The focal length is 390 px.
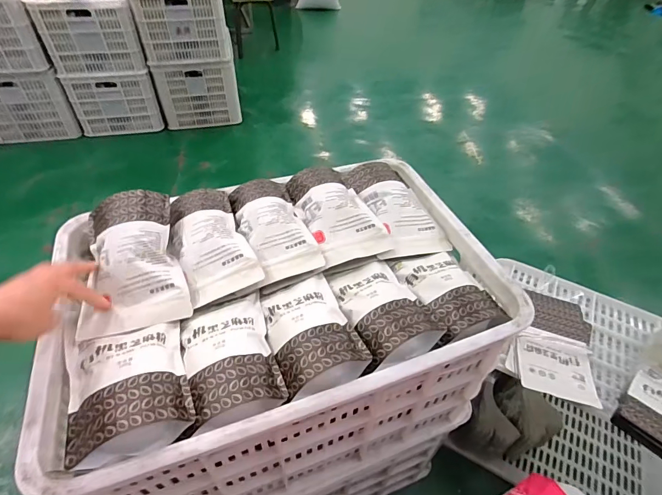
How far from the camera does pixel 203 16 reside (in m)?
1.978

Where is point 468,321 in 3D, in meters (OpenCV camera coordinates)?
(0.179, 0.097, 0.498)

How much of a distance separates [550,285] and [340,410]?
67.8 cm

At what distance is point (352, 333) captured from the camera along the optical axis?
1.597 ft

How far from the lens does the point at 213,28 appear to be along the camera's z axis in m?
2.027

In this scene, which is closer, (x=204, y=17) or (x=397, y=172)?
(x=397, y=172)

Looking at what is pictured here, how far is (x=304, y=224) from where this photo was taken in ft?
2.029

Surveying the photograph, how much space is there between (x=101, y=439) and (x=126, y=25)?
2161mm

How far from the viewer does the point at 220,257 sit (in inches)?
21.77

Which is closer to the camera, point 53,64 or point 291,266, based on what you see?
point 291,266

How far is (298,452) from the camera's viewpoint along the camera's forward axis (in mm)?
551

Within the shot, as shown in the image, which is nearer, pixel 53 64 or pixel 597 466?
pixel 597 466

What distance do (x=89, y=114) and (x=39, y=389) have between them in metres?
2.185

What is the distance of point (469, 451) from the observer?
3.206 ft

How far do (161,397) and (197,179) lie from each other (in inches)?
69.13

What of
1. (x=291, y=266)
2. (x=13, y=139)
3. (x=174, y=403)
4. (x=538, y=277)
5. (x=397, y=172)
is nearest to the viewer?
(x=174, y=403)

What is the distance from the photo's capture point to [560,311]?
0.838 metres

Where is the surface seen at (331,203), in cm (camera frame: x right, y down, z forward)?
(0.0, -7.1, 63.0)

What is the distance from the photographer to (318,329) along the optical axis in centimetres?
47.3

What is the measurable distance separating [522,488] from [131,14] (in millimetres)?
2375

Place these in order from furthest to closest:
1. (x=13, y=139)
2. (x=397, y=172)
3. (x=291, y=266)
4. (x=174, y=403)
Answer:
(x=13, y=139) → (x=397, y=172) → (x=291, y=266) → (x=174, y=403)

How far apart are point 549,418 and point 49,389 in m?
1.116

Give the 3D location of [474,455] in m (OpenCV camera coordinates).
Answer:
(0.363, 0.527, 0.972)
